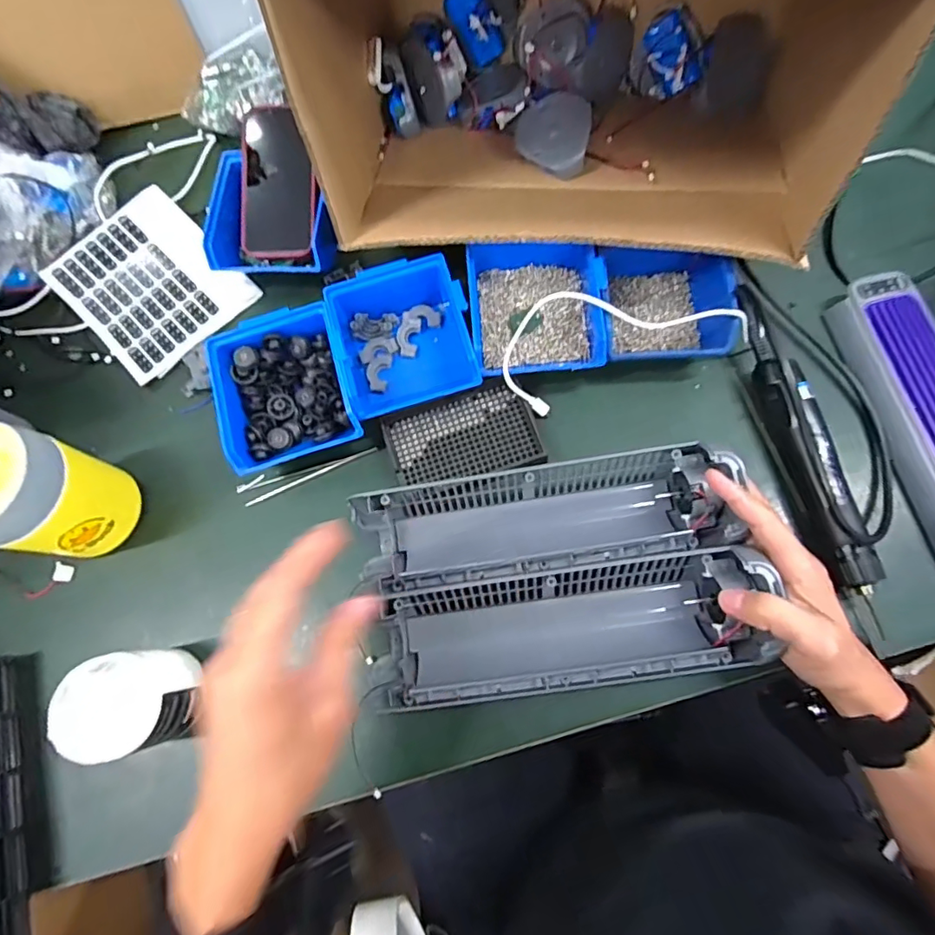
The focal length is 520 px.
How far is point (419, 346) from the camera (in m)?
0.452
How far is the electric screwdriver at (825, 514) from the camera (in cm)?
43.5
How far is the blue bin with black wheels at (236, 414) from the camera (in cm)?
48.2
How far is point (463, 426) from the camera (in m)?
0.462
